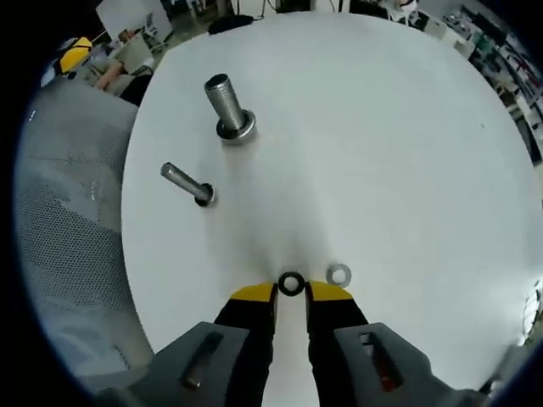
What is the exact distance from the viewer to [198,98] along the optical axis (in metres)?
0.18

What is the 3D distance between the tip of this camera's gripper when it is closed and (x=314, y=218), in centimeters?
4.6

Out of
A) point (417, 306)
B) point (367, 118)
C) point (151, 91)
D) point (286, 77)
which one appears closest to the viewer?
point (417, 306)

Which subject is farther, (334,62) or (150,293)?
(334,62)

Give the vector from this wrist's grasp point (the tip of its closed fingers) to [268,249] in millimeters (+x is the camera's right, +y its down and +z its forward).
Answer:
(-23, -21, 3)

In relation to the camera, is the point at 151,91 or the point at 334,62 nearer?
the point at 334,62

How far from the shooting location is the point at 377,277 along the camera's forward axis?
4.68 inches

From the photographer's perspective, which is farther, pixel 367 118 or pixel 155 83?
pixel 155 83

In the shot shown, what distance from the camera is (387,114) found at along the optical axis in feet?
0.51

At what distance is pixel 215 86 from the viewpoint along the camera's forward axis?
9.3 centimetres

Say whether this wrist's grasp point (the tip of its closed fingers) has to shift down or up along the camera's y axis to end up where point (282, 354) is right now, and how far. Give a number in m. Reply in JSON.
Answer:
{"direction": "down", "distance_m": 0.066}

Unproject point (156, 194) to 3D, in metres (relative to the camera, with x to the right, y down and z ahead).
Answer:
(-0.130, -0.009, 0.150)

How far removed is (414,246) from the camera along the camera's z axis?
122 mm

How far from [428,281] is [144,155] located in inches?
13.06

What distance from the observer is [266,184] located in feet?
0.47

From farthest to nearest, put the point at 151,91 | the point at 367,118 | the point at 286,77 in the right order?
the point at 151,91
the point at 286,77
the point at 367,118

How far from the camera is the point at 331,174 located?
0.14 meters

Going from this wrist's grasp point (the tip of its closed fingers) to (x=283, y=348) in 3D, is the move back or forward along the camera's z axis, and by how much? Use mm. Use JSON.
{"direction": "back", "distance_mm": 19}

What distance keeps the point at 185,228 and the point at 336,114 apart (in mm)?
177

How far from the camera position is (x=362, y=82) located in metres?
0.17

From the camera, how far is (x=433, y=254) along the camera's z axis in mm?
118

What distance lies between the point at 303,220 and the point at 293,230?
10mm

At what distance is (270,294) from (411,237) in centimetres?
12.3

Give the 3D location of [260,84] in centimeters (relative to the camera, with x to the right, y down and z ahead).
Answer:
(-2.8, -14.1, 17.7)

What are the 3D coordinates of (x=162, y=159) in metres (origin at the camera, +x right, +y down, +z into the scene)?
(-0.133, -0.048, 0.160)
